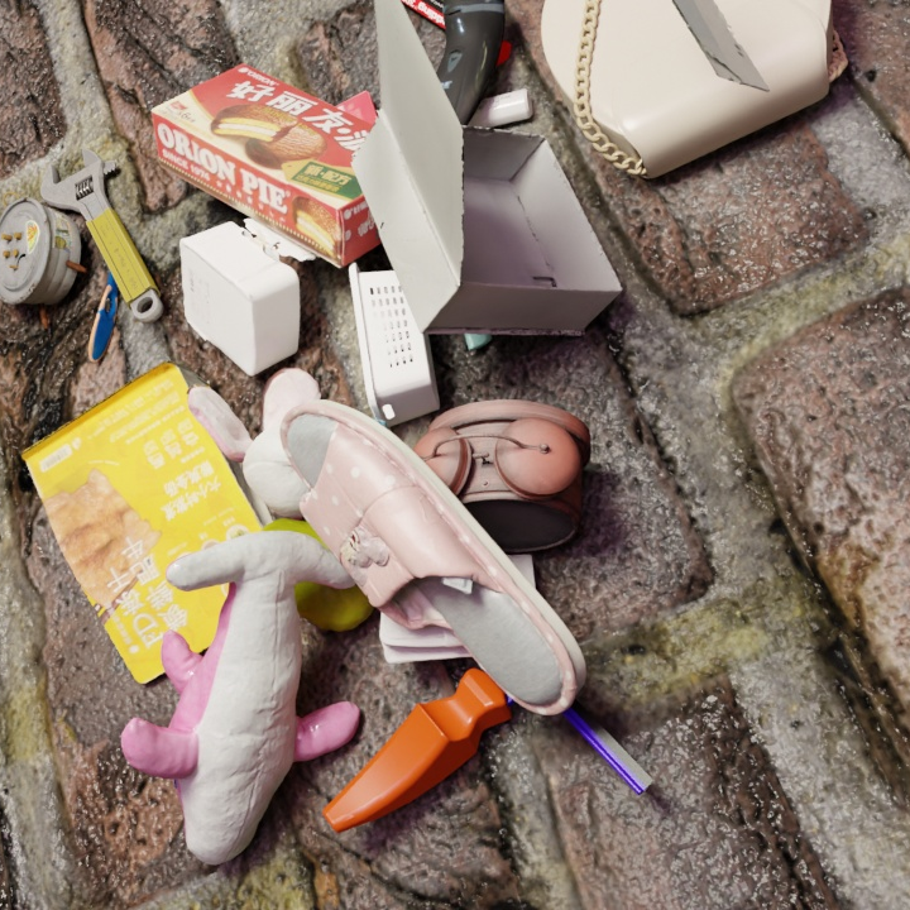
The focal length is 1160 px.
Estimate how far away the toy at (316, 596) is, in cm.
89.9
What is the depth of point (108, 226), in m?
1.116
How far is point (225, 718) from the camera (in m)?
0.795
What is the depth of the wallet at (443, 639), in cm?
84.1
